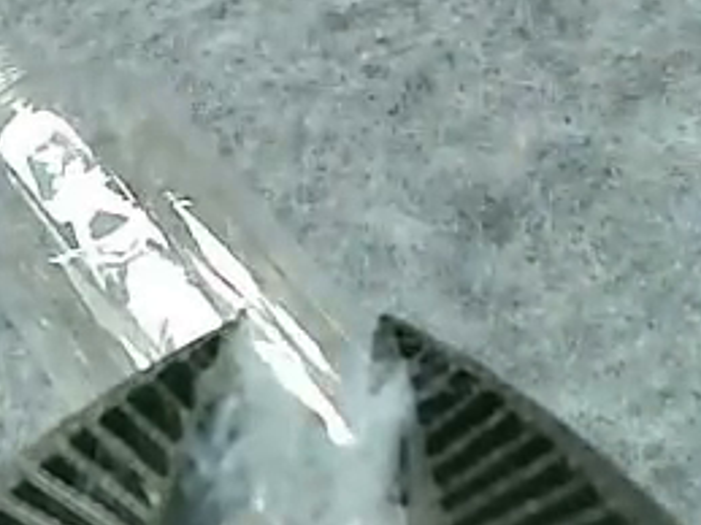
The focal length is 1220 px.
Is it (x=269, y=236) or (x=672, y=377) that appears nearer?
(x=672, y=377)

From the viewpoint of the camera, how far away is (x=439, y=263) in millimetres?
208

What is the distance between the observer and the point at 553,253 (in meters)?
0.205

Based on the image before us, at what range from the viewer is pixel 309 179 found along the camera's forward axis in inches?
8.68

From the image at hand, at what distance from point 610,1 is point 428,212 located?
55 mm

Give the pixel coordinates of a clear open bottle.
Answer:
(142, 280)

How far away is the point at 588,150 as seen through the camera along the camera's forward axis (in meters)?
0.214

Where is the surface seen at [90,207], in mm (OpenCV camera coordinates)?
(-40, -8, 185)

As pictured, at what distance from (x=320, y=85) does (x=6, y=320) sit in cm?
7.2

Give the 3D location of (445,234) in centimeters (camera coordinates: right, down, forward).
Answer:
(1.6, -0.5, 21.0)

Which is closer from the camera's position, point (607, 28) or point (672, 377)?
point (672, 377)

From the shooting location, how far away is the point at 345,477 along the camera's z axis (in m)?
0.124

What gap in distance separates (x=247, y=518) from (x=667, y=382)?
87 mm

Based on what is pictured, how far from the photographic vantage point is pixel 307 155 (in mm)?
223

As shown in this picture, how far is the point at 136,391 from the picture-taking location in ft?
0.393

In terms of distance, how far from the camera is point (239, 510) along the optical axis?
124 mm
